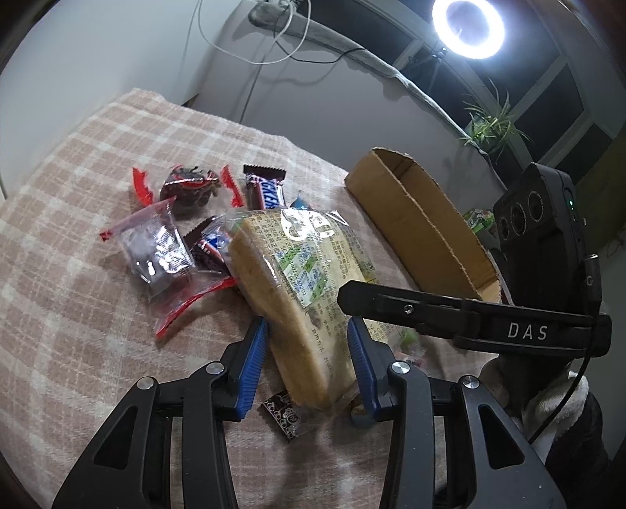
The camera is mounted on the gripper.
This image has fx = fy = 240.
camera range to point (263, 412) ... 115 mm
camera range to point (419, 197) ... 380 mm
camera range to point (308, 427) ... 121 mm
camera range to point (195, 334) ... 122 mm
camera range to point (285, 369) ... 115 mm
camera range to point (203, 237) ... 144 mm
